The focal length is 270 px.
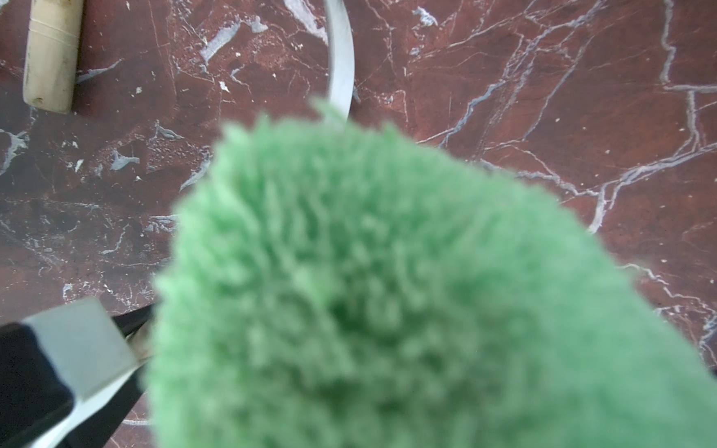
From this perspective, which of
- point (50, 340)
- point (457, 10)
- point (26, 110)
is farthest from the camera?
point (26, 110)

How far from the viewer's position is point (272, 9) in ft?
0.568

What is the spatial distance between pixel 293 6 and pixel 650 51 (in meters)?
0.211

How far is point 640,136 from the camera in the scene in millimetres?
177

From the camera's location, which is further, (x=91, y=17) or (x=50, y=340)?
(x=91, y=17)

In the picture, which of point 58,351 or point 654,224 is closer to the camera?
point 58,351

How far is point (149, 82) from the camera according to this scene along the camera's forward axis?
18.6 cm

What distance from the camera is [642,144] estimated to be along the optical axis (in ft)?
0.585

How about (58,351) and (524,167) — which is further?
(524,167)

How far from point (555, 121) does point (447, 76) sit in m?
0.071

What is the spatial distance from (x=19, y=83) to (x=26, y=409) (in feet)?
0.856

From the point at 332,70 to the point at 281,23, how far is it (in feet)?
0.143

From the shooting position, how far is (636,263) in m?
0.192

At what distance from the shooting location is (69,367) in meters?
0.076

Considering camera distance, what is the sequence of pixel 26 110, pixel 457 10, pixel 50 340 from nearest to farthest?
pixel 50 340
pixel 457 10
pixel 26 110

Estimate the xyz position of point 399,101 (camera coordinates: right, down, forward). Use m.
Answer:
(0.026, -0.074, 0.180)

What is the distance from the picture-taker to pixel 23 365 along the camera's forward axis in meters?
0.068

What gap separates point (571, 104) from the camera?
0.176 meters

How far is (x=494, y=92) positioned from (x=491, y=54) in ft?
0.067

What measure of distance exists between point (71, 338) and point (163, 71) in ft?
0.582

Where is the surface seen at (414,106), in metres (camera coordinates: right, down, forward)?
(0.035, -0.071, 0.180)

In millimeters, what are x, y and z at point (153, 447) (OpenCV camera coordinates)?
(-194, 197, 247)

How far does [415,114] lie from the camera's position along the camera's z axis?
181 millimetres
